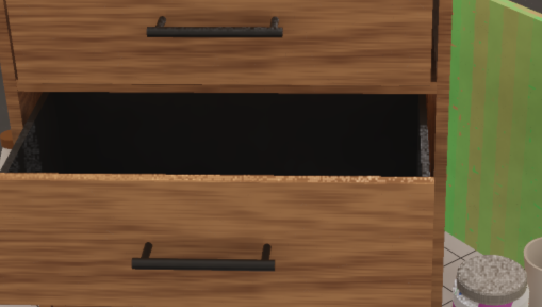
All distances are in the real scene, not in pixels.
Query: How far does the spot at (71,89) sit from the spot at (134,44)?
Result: 0.10 m
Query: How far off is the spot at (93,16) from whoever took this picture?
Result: 1.26 m
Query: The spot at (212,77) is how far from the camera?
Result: 1.28 m
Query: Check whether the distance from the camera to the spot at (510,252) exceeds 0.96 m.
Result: yes
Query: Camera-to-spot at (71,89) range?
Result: 1.31 m
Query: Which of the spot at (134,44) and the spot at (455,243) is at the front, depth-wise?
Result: the spot at (134,44)
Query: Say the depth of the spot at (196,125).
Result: 1.40 m
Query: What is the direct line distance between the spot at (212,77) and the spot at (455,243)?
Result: 0.49 m
